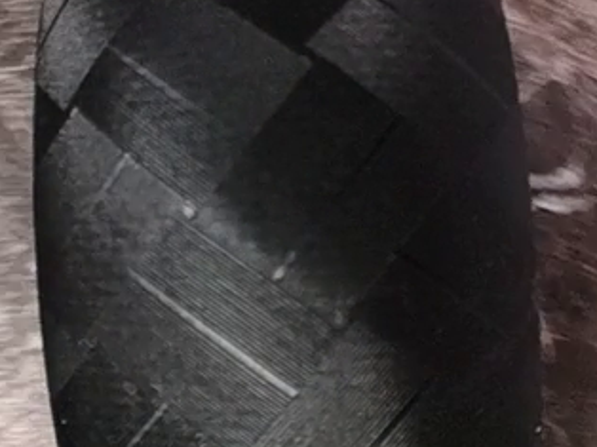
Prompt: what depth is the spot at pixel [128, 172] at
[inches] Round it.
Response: 3

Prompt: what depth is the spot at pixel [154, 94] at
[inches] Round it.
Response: 3

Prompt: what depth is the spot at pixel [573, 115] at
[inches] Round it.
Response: 7

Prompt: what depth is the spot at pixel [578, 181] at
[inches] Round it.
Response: 7

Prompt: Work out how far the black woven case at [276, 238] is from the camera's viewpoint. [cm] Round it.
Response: 7

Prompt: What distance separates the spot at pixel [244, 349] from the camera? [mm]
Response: 65

